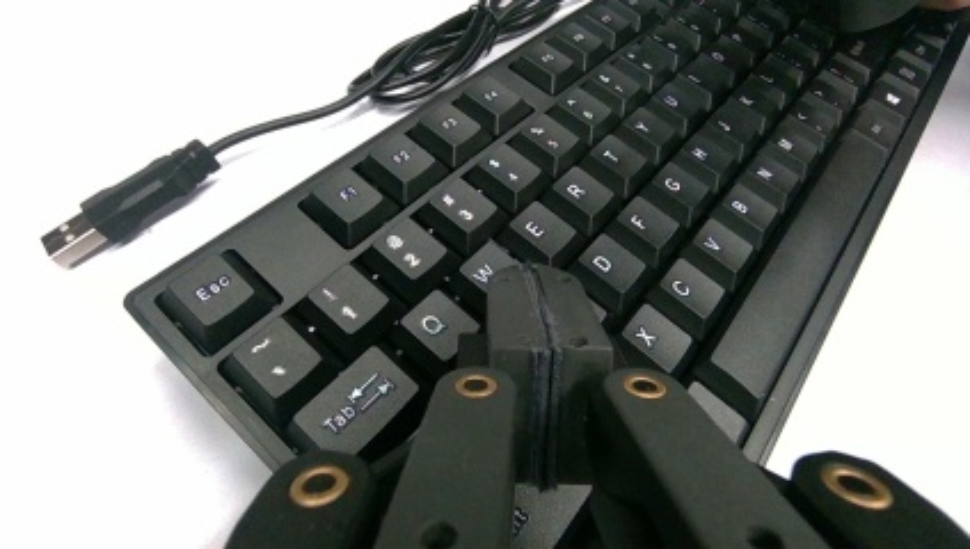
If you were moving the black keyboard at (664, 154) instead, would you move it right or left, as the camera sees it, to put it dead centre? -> left
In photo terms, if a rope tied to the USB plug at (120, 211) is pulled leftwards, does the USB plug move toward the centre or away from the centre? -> away from the centre
